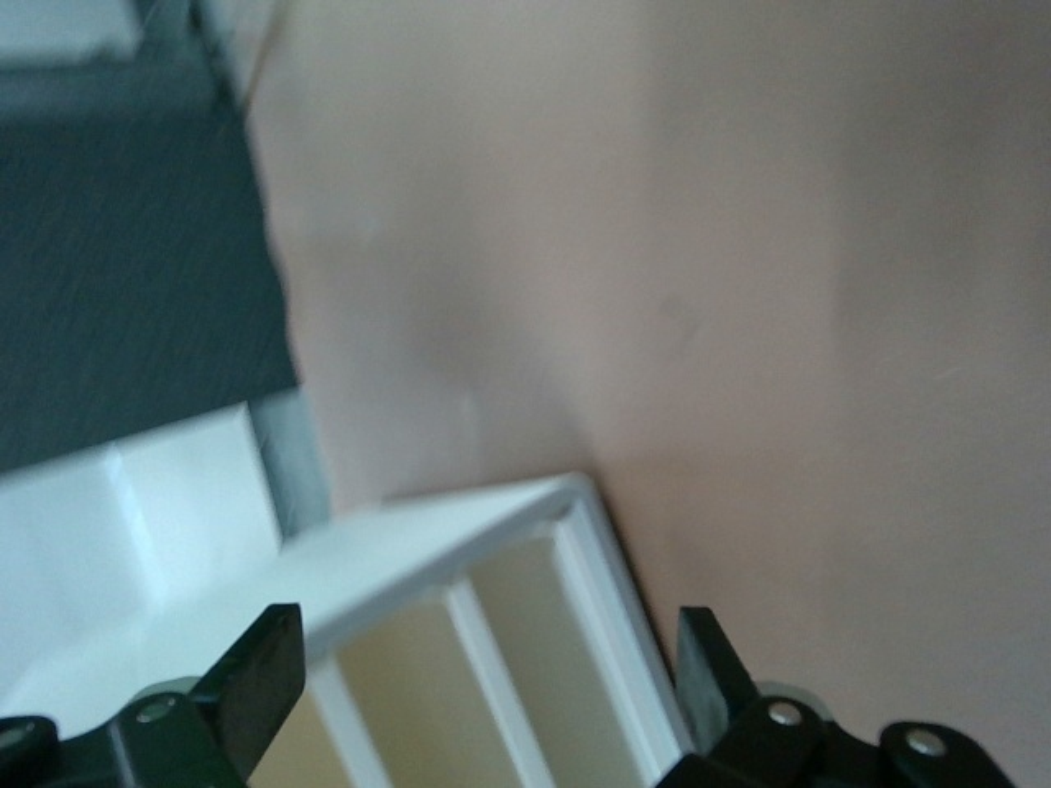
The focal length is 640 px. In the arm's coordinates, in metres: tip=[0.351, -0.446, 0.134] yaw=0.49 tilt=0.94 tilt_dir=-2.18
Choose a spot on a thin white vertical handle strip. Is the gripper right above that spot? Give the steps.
Thin white vertical handle strip: at (462, 600)
Spot straight below the gripper: (788, 452)
Offset right in the image ≈ -0.095 m
Offset up in the image ≈ -0.085 m
Image right, in the arm's axes = (cos(yaw), sin(yaw)) = (cos(0.49), sin(0.49)) = (0.882, 0.471)
Image up, in the arm's axes = (-sin(yaw), cos(yaw)) = (-0.471, 0.882)
Move = offset right × image right + offset up × image up = -0.095 × (0.882, 0.471) + (-0.085) × (-0.471, 0.882) = (-0.044, -0.120) m
Target = tip + move = (0.351, -0.446) + (-0.044, -0.120) = (0.307, -0.566) m
Length of the move = √((-0.044)² + (-0.120)²) = 0.128 m
Lined up (within 0.02 m)? 0.128 ≥ 0.02, so no
